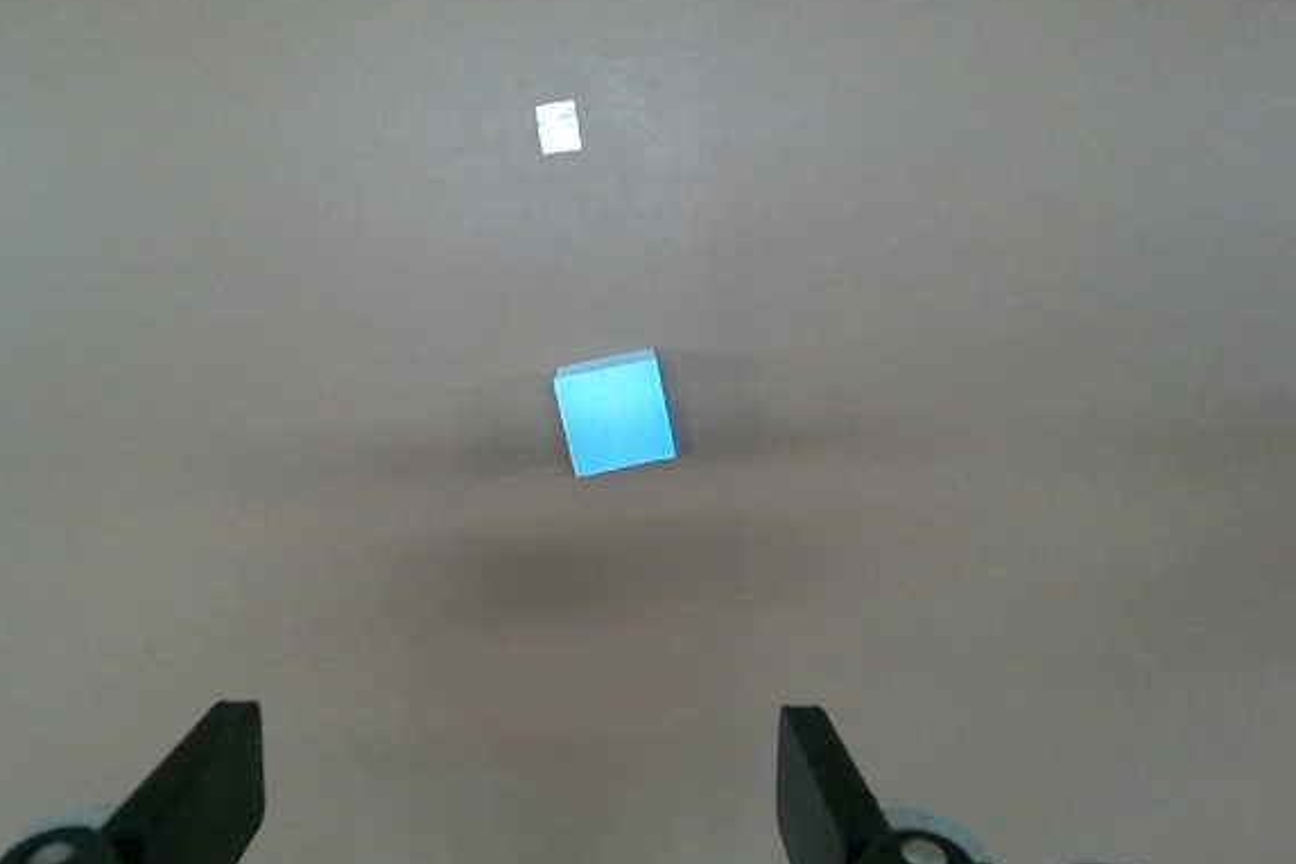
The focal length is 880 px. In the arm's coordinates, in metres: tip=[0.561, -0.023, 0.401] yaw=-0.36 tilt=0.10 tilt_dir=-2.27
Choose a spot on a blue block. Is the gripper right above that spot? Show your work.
Blue block: pixel (609, 399)
Spot straight below the gripper: (583, 381)
Gap right in the picture ≈ 0.015 m
Gap up in the picture ≈ -0.011 m
Picture right, in the arm's axes = (cos(yaw), sin(yaw)) = (cos(-0.36), sin(-0.36)) = (0.936, -0.352)
Picture up, in the arm's axes = (-sin(yaw), cos(yaw)) = (0.352, 0.936)
Move = gap right * picture right + gap up * picture up = 0.015 * (0.936, -0.352) + (-0.011) * (0.352, 0.936) = (0.010, -0.016) m
Target = tip + move = (0.561, -0.023) + (0.010, -0.016) = (0.571, -0.039) m
Length of the move = sqrt(0.010^2 + (-0.016)^2) = 0.019 m
Lined up (within 0.02 m)? 0.019 < 0.02, so yes
